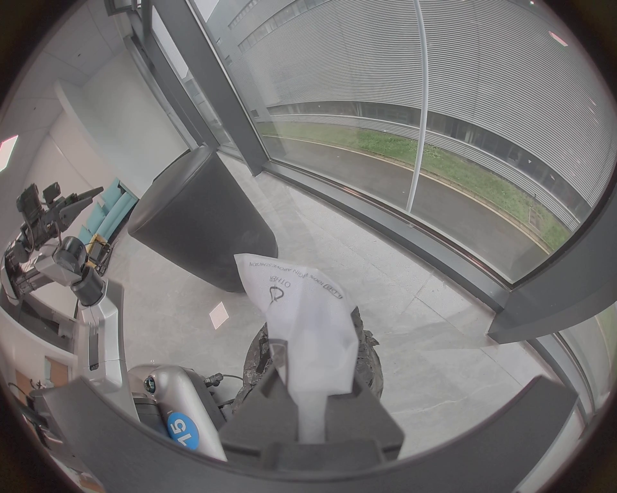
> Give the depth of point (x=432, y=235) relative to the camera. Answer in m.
0.472 m
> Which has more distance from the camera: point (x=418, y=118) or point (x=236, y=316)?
Point (x=236, y=316)
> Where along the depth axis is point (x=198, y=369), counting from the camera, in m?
0.501 m
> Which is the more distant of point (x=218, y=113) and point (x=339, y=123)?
Point (x=218, y=113)
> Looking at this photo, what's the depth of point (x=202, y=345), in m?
0.551 m
